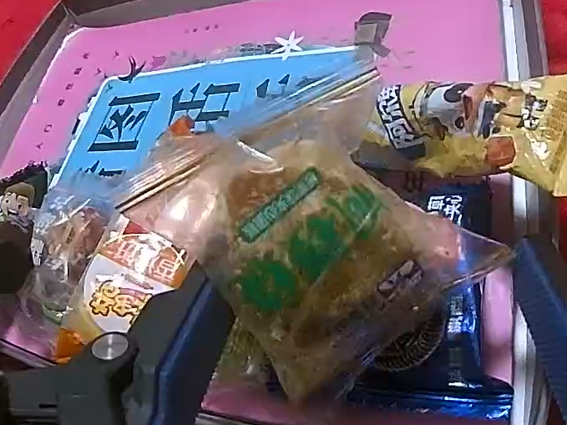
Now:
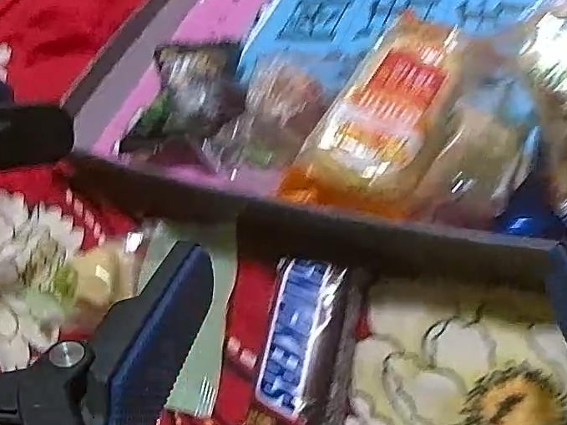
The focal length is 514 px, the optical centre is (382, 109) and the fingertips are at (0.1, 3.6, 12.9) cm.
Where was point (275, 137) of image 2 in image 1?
[60, 293]
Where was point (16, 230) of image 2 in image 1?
out of view
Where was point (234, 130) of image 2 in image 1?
[32, 283]
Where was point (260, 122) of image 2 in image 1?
[45, 277]
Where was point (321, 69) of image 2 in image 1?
[110, 198]
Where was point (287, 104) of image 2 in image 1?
[68, 255]
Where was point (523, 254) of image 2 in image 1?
out of view
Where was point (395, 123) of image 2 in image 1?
[152, 276]
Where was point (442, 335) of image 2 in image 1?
out of view
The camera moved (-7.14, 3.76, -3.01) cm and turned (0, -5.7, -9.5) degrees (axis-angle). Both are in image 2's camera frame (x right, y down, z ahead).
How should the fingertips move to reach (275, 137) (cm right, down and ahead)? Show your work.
Same point in image 1: (60, 293)
Lens distortion: too large to triangulate
Depth ≈ 19.2 cm
Right of the camera = (x - centre x) × depth / focal length = (275 - 382) × 19.2 / 514 = -4.0 cm
Down from the camera = (y - centre y) × depth / focal length = (137 - 109) × 19.2 / 514 = 1.0 cm
Offset = (right, down, depth) - fingertips = (-4.0, 1.0, 19.2) - (0.1, 3.6, 12.9) = (-4.1, -2.6, 6.3) cm
Would the fingertips close on that exact spot? no
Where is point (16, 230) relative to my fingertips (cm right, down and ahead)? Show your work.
Same point in image 1: out of view, so can't triangulate
Depth ≈ 21.3 cm
Right of the camera ≈ -19.2 cm
Down from the camera ≈ 6.3 cm
Offset = (right, down, depth) - fingertips = (-19.2, 6.3, 21.3) - (0.1, 3.6, 12.9) = (-19.3, 2.7, 8.4) cm
Would the fingertips close on that exact spot? no
